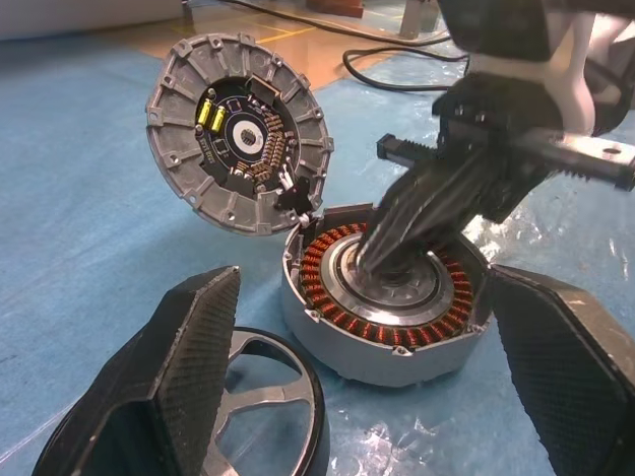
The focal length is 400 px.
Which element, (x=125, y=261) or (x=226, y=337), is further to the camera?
(x=125, y=261)

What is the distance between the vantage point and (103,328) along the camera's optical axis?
17.2 centimetres

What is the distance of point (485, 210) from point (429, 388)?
81mm

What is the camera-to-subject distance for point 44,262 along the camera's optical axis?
199 millimetres

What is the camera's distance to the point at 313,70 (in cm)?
51.2

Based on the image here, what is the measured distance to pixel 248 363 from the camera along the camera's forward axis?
0.17 meters

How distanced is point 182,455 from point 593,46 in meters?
0.21

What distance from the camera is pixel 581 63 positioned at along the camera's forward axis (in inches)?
6.08

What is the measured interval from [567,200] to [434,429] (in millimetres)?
251

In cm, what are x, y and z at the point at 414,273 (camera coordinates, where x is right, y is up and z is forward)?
(4.4, -1.6, 18.1)

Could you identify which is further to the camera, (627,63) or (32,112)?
(32,112)

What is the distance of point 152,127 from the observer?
0.515ft

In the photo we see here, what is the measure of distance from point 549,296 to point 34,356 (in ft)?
0.60

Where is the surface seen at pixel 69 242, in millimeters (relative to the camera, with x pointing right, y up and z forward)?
(-134, -2, 212)

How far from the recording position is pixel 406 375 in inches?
5.97

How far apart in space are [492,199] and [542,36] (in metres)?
0.06

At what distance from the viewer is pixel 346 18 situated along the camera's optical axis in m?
0.81

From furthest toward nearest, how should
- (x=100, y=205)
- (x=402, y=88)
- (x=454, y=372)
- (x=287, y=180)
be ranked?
(x=402, y=88) → (x=100, y=205) → (x=287, y=180) → (x=454, y=372)

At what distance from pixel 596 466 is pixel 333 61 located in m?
0.57

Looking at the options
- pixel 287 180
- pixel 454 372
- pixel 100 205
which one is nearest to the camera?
pixel 454 372

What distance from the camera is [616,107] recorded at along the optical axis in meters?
0.18

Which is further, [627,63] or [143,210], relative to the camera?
[143,210]

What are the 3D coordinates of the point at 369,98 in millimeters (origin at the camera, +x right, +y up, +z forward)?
(59, 159, 454)
